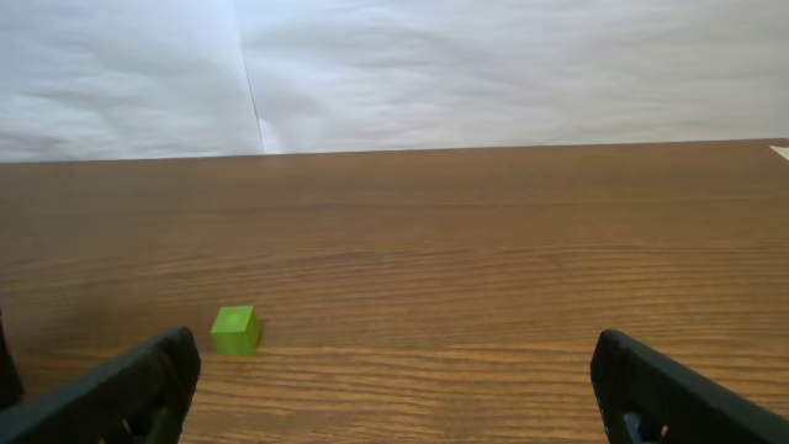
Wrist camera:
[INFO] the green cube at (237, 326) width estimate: 3.7 centimeters
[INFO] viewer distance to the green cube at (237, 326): 30.9 centimeters
